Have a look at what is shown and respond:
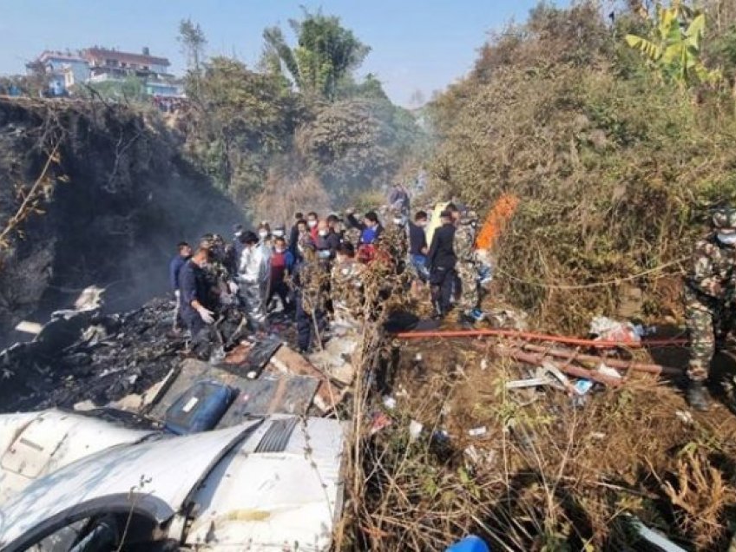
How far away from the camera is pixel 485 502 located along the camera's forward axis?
2.88 meters

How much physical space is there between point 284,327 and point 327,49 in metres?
18.8

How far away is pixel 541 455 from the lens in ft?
11.1

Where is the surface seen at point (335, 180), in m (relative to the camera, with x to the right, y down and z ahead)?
(-1.25, -3.65, 20.52)

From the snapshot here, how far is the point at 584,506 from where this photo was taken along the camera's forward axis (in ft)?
9.59

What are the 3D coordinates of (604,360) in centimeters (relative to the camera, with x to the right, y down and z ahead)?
(216, 77, 487)

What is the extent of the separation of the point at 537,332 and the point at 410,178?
1105cm

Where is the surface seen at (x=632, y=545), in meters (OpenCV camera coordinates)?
(1.39, 1.42, 2.81)

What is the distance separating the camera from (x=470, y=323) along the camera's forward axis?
6328 millimetres

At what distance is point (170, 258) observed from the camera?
51.6 feet

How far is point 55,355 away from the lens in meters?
8.25

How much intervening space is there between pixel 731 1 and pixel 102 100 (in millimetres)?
15463

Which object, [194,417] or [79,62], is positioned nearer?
[194,417]

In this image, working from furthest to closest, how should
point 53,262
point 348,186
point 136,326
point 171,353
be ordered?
point 348,186, point 53,262, point 136,326, point 171,353

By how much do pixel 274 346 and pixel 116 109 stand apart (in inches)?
454

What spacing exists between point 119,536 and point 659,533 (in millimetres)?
2959

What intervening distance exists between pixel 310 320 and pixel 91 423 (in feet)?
8.98

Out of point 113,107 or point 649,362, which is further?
point 113,107

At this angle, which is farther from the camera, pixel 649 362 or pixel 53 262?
pixel 53 262

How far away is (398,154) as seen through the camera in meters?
20.9

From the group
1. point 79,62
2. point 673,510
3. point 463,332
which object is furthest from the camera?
point 79,62

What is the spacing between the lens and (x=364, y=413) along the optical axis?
9.18 ft

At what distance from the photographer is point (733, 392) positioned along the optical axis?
4125 millimetres
